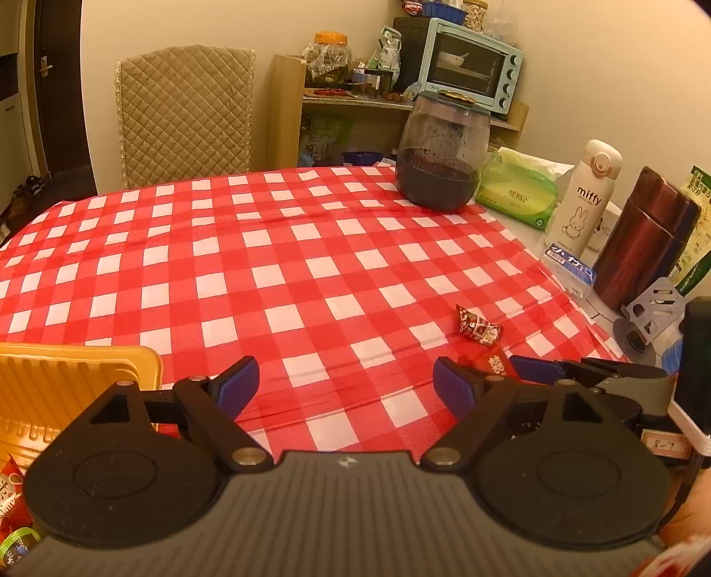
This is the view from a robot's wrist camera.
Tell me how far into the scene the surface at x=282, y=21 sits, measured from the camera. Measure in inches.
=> The depth is 35.5 inches.
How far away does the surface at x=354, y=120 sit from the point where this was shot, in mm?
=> Roughly 1256 millimeters.
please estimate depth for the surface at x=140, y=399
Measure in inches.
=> The camera is 3.1 inches from the surface at x=140, y=399.
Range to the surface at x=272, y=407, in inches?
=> Depth: 8.2 inches.
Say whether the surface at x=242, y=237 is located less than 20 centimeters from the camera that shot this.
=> no
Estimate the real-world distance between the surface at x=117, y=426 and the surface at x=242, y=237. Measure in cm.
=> Estimated: 30.2 centimeters.
